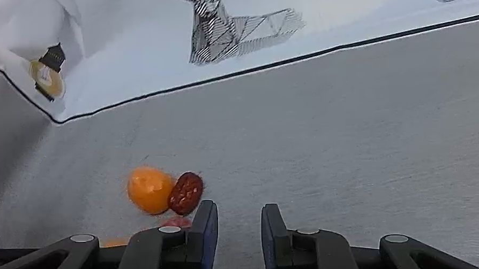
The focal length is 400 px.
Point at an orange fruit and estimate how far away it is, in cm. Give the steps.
Pixel: (149, 185)
Edge pixels: (143, 210), (154, 168)
Span in the image = √((154 − 143)² + (210 − 168)²) = 43 px
Actual span ≈ 3.3 cm
Depth = focal length × actual span / span in the image = 400 × 3.3 / 43 = 30.7 cm
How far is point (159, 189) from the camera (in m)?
0.285
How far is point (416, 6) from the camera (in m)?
0.339
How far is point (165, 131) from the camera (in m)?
0.358
